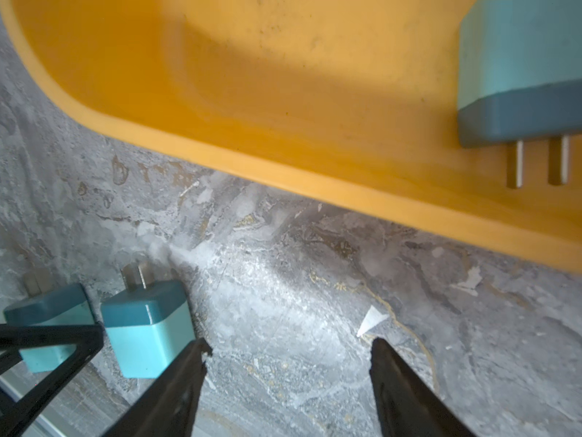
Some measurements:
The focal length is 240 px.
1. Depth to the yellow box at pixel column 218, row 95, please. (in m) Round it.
about 0.13 metres
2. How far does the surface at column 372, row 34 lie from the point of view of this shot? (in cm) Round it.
about 11 centimetres
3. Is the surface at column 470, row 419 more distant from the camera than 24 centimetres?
nope
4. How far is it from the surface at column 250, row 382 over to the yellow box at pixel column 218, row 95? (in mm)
about 157 millimetres
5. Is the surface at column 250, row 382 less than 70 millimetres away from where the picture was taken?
nope
